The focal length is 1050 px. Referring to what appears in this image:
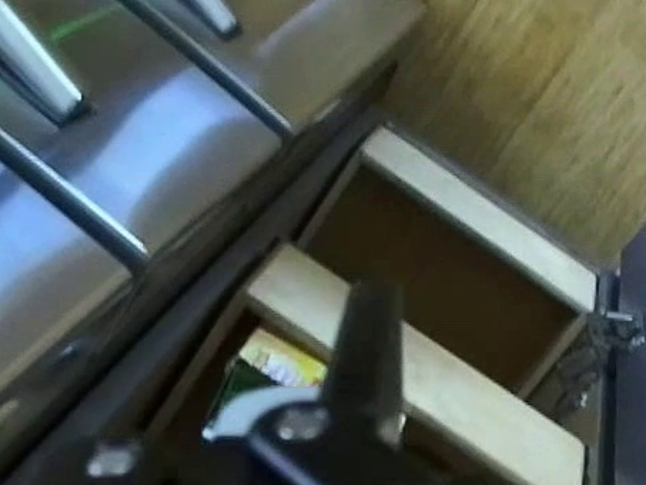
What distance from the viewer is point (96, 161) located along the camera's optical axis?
59.9 cm

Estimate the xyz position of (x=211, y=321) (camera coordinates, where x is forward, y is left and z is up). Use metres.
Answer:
(0.830, 0.083, -0.061)

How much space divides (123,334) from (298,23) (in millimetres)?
433

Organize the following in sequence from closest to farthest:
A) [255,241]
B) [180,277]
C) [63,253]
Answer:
[63,253], [180,277], [255,241]

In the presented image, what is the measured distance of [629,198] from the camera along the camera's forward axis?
1.370 meters

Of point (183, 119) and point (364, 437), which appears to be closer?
point (364, 437)

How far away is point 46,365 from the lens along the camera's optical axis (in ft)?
1.599

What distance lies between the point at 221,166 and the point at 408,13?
62.9cm

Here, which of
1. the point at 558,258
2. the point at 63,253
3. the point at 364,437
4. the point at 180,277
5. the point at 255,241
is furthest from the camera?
the point at 558,258

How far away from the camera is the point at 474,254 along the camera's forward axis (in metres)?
1.209

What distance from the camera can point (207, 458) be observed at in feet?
0.405

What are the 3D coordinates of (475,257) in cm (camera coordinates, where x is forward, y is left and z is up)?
(121.1, -17.9, -1.8)

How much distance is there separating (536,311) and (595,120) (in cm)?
29.2

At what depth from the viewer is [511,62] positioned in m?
1.345

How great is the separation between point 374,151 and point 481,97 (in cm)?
23.6

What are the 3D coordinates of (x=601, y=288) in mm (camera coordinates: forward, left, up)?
(1260, -343, -58)

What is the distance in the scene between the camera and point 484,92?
1.371 metres

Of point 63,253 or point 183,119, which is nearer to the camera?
point 63,253

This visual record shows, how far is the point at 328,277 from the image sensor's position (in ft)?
3.014

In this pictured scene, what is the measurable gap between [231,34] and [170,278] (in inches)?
10.22

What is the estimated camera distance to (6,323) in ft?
1.566

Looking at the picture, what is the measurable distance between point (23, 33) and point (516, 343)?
2.598 ft
